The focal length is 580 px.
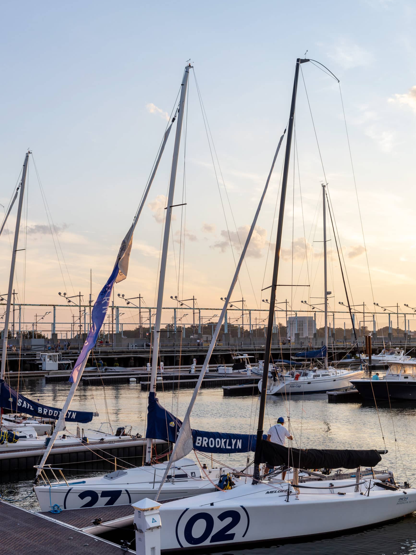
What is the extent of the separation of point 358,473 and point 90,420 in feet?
41.0

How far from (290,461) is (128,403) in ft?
118

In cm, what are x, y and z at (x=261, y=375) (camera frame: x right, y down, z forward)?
(637, 1166, 6893)

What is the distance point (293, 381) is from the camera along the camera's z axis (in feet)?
175

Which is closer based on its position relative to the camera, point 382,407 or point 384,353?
point 382,407

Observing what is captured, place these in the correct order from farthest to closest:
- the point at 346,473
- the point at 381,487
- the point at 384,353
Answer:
1. the point at 384,353
2. the point at 346,473
3. the point at 381,487

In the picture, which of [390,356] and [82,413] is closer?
[82,413]

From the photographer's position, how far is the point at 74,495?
16157 mm

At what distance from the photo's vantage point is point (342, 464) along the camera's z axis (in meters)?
16.2

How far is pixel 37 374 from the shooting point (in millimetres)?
73284

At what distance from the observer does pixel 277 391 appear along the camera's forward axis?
53.0 metres

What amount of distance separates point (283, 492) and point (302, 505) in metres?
0.60

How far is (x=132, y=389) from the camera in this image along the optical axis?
61.4 m

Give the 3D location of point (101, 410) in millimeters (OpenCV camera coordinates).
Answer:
(-8375, 10412, 45608)

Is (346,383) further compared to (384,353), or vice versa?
(384,353)

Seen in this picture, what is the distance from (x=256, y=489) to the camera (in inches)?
608

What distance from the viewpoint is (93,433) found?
93.5 feet

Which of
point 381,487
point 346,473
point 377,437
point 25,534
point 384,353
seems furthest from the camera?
point 384,353

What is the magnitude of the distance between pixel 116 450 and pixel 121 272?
11043 millimetres

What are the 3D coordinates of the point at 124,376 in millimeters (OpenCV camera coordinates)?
(-10431, 12284, 72148)

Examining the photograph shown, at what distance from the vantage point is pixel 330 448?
96.0 ft

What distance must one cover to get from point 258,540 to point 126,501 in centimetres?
403

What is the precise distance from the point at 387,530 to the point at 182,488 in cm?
595
